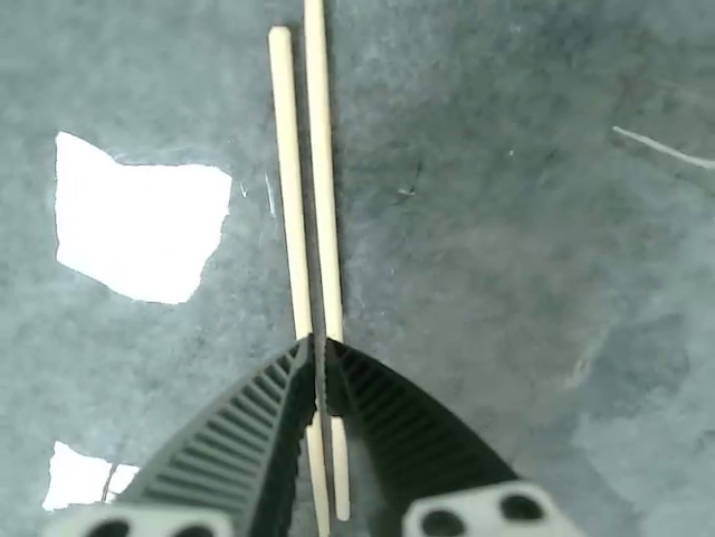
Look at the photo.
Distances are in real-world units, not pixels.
The vector from the spot at pixel (317, 327) to the spot at pixel (103, 361) has a length of 7.7 centimeters.
The spot at pixel (317, 327) and the spot at pixel (210, 417) differ in depth, and the closer of them is the spot at pixel (210, 417).
As for the spot at pixel (104, 171) and the spot at pixel (181, 365), the farther away is the spot at pixel (181, 365).
The depth of the spot at pixel (218, 266) is 16.5 centimeters.
Between the spot at pixel (353, 433) and the spot at pixel (103, 361), the one more in the foreground is the spot at pixel (353, 433).
The segment joining the spot at pixel (218, 266) and the spot at pixel (353, 433) has a length of 8.5 centimeters.
